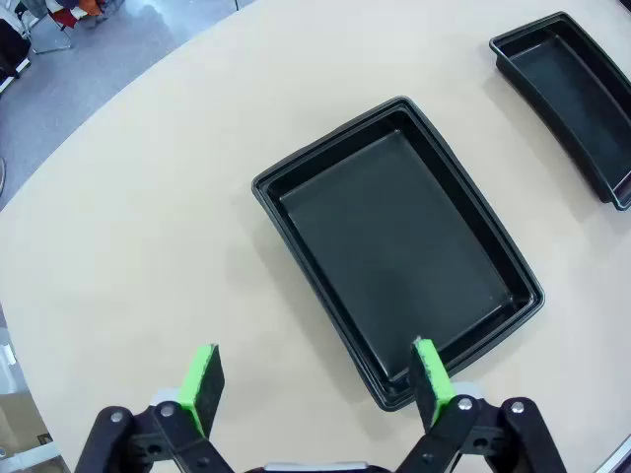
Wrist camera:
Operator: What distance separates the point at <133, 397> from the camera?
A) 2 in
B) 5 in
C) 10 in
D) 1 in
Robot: C
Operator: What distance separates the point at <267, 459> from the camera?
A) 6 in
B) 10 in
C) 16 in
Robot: B
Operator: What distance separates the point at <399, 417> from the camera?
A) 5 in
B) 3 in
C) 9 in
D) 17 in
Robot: C
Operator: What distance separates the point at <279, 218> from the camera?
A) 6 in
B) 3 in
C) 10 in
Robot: C
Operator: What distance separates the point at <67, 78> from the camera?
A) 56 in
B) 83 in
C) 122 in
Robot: A
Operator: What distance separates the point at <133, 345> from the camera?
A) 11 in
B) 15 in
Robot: A
